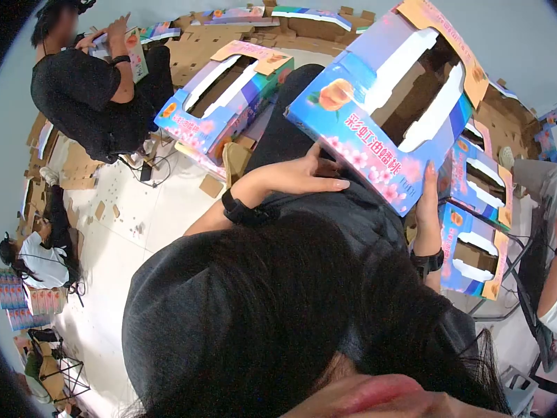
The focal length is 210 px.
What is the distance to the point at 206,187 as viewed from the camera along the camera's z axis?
38.47 inches

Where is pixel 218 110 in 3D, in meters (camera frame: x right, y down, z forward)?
(-0.159, -0.255, 0.501)

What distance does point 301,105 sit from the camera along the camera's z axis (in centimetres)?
25.3

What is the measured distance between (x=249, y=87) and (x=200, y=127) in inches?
6.68

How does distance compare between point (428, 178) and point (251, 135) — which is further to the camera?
point (251, 135)

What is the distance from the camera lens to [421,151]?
0.906 feet

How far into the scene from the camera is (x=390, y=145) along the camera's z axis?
272 mm

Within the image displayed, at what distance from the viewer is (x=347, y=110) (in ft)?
0.839

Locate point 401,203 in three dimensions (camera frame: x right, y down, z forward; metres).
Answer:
(0.197, -0.009, 0.302)

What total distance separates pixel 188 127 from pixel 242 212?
0.339m

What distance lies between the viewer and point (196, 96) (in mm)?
530

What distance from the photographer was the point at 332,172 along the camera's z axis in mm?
392

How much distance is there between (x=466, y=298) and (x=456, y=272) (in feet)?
2.231

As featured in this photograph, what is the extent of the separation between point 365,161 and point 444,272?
1.589ft

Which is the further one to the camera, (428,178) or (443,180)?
(443,180)

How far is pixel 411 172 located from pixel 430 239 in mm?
123

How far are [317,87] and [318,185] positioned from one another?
0.135 metres

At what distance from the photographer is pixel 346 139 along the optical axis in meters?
0.271

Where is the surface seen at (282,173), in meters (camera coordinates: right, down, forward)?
(0.005, -0.052, 0.309)

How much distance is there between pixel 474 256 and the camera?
685 mm
